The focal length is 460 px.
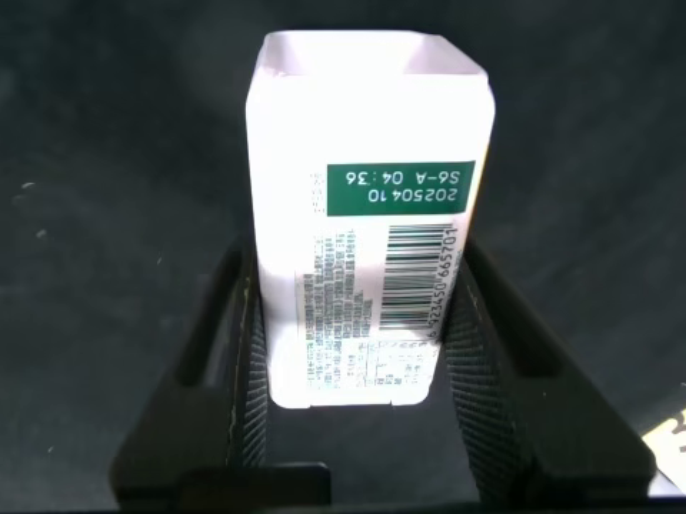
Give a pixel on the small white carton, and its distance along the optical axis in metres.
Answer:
[368,213], 0.088 metres

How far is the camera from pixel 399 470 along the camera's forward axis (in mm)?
222

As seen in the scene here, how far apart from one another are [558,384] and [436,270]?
3.1cm

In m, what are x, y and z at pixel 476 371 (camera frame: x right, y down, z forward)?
(0.026, 0.022, 0.091)

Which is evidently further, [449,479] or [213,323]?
[449,479]

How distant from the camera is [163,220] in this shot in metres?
0.13

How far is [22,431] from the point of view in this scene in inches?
6.53

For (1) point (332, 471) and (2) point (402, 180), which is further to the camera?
(1) point (332, 471)

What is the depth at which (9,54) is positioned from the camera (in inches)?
3.76

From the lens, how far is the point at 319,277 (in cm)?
9.5

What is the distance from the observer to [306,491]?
0.06 m

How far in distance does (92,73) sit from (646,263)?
18.4 cm

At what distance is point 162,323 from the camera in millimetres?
147

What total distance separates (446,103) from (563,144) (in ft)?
0.24

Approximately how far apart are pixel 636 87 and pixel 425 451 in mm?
165

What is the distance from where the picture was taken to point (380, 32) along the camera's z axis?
9.8cm

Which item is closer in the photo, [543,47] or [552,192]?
[543,47]

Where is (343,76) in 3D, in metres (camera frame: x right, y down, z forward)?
(0.000, -0.030, 0.077)
